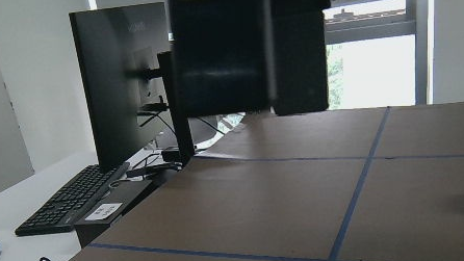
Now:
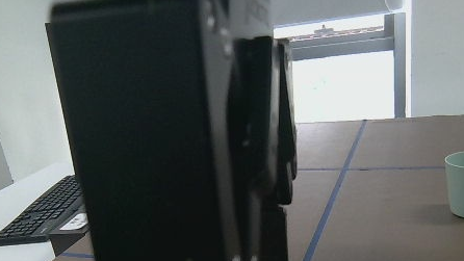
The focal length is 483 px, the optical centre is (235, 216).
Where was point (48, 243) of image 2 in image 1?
[73, 234]
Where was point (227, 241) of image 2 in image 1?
moved
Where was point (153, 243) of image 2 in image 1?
moved
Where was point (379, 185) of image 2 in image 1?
[406, 174]
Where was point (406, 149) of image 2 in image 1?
[432, 136]
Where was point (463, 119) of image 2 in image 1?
out of view
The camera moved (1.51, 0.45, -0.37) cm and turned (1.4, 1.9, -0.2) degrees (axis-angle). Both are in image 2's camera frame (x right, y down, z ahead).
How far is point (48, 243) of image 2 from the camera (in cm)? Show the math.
Same point in image 1: (73, 234)
Lens distortion: small
With the camera's turn undone = (73, 234) rotated by (-1.4, -1.9, 0.2) degrees = (55, 246)
Shift in x = 55 - 48 = 7 px, too small to triangulate
Depth by eye ~ 108.2 cm
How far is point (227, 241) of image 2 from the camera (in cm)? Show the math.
Same point in image 1: it moved, so can't triangulate
Depth by eye ~ 12.0 cm
